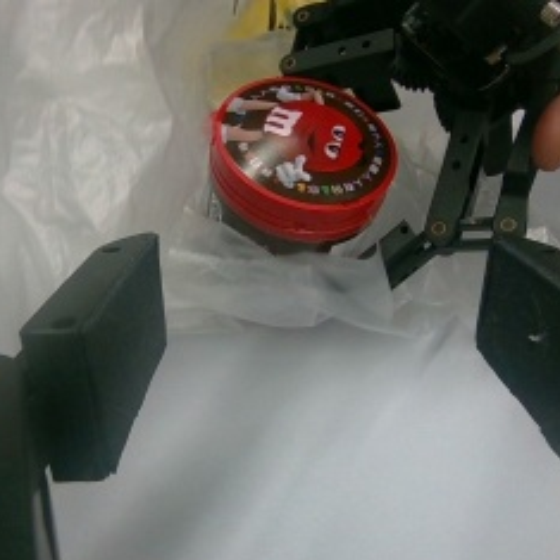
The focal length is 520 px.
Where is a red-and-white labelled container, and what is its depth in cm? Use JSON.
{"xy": [303, 151], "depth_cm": 17.3}
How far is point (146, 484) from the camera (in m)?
0.181
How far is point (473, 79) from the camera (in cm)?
18.1
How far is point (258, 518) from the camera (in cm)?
18.2
